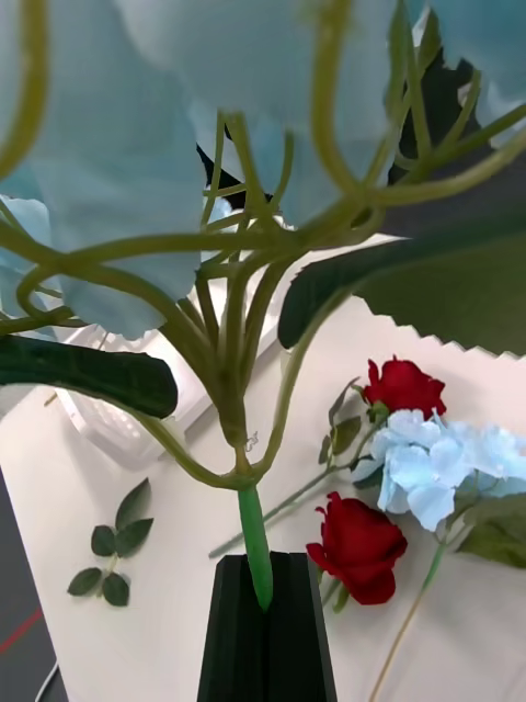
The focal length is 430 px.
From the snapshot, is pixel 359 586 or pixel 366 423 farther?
pixel 366 423

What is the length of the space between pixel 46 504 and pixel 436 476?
0.578 m

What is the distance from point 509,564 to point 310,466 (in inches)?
8.22

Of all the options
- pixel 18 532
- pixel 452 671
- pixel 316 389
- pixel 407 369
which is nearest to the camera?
pixel 452 671

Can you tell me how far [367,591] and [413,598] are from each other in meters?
0.039

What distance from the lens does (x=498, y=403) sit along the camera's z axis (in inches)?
17.39

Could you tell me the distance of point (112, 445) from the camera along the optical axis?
54.4cm

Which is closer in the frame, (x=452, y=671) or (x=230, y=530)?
(x=452, y=671)

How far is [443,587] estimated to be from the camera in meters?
0.360

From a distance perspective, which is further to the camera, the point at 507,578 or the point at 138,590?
the point at 138,590

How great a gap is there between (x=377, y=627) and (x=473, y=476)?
0.159 m

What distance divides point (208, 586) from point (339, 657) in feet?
0.498

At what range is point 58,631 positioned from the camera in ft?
1.637

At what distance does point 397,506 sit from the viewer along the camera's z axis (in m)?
0.340

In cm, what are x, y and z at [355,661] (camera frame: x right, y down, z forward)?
(8.1, 25.7, 35.3)

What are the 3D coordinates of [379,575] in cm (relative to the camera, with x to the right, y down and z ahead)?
(10.6, 19.3, 36.9)

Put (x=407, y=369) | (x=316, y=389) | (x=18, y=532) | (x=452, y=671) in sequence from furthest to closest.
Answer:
(x=18, y=532) > (x=316, y=389) > (x=407, y=369) > (x=452, y=671)

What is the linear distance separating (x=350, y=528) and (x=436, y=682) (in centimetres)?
12.3

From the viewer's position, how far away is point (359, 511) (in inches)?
15.01

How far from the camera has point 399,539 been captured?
0.375 meters

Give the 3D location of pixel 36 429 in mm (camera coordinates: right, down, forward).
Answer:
(-411, 143, 798)

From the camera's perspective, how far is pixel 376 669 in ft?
1.129

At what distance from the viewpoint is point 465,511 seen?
0.346 metres
